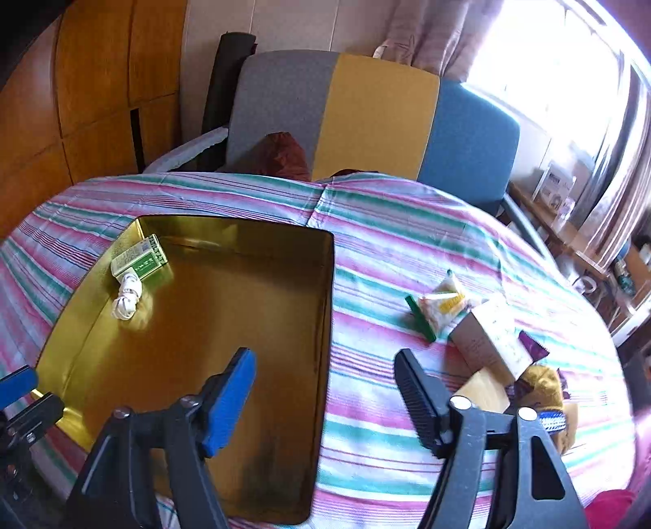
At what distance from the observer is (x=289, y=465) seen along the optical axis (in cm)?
16.0

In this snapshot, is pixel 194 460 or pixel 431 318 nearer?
pixel 194 460

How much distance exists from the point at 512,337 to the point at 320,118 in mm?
867

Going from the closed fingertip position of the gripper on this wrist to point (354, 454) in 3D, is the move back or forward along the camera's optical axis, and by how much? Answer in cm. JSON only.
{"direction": "forward", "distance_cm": 4.4}

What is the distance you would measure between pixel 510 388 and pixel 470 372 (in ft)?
0.24

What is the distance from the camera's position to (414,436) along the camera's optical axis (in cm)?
18.9

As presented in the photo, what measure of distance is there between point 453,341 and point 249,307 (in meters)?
0.24

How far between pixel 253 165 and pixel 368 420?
924 millimetres

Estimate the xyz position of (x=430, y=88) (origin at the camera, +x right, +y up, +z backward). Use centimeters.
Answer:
(37.1, 68.5, -61.6)

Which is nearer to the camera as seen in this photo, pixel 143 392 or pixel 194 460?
pixel 194 460

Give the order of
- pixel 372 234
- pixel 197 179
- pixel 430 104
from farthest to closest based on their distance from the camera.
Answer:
1. pixel 430 104
2. pixel 197 179
3. pixel 372 234

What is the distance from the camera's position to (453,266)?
14.55 inches

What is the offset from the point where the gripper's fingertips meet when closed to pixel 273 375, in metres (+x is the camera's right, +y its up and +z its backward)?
(-0.047, -0.046, -0.085)

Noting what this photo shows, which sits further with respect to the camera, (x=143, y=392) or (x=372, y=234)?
(x=372, y=234)

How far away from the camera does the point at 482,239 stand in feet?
1.26

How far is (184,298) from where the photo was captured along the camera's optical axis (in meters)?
0.25

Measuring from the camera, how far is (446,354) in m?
0.26

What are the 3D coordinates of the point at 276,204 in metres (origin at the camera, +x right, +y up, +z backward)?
(-0.079, 0.133, -0.402)

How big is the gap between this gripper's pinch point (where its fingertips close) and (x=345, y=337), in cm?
12.7

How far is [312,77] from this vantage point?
0.67 metres

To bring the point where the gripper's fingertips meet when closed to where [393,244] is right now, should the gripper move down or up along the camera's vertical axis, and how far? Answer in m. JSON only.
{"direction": "up", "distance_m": 0.098}

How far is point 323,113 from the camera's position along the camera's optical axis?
73.8 cm

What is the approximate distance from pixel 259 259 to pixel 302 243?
60 millimetres

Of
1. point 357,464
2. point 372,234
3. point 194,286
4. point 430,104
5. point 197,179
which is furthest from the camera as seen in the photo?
point 430,104

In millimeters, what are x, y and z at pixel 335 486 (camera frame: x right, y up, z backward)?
(9, -161, -151)

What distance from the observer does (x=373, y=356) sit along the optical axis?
0.24m

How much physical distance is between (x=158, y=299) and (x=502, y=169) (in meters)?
1.10
